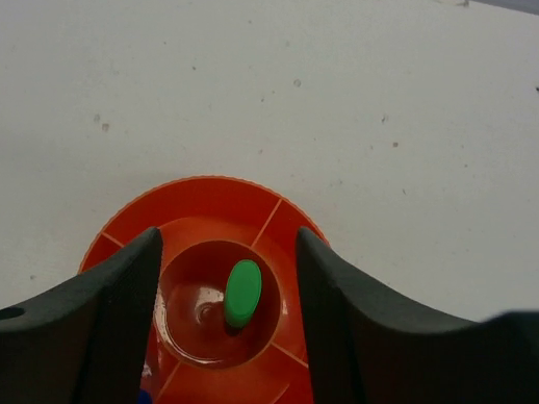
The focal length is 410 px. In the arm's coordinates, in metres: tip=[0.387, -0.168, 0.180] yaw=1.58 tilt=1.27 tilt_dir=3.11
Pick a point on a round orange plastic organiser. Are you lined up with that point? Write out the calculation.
Round orange plastic organiser: pixel (220, 200)
Going straight down, the gripper lands at: (212, 296)
Offset right in the picture: about 0.004 m
Offset up in the picture: about 0.059 m
Picture right, in the arm's axes = (cos(yaw), sin(yaw)) = (cos(1.58), sin(1.58)) = (-0.009, 1.000)
Picture up, in the arm's axes = (-sin(yaw), cos(yaw)) = (-1.000, -0.009)
Move = offset right * picture right + offset up * picture up = 0.004 * (-0.009, 1.000) + 0.059 * (-1.000, -0.009) = (-0.059, 0.003) m
Goal = tip + move = (0.387, -0.168) + (-0.059, 0.003) = (0.328, -0.165) m
Distance to move = sqrt((-0.059)^2 + 0.003^2) = 0.059 m
Lined up (within 0.02 m)? 0.059 >= 0.02, so no
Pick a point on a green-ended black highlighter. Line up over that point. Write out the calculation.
Green-ended black highlighter: pixel (240, 292)
Going straight down, the gripper lands at: (212, 296)
Offset right in the picture: about 0.010 m
Offset up in the picture: about -0.005 m
Picture right, in the arm's axes = (cos(yaw), sin(yaw)) = (cos(1.58), sin(1.58)) = (-0.009, 1.000)
Picture up, in the arm's axes = (-sin(yaw), cos(yaw)) = (-1.000, -0.009)
Move = offset right * picture right + offset up * picture up = 0.010 * (-0.009, 1.000) + (-0.005) * (-1.000, -0.009) = (0.005, 0.010) m
Goal = tip + move = (0.387, -0.168) + (0.005, 0.010) = (0.392, -0.158) m
Distance to move = sqrt(0.005^2 + 0.010^2) = 0.011 m
Lined up to begin with (within 0.02 m)? 0.011 < 0.02, so yes
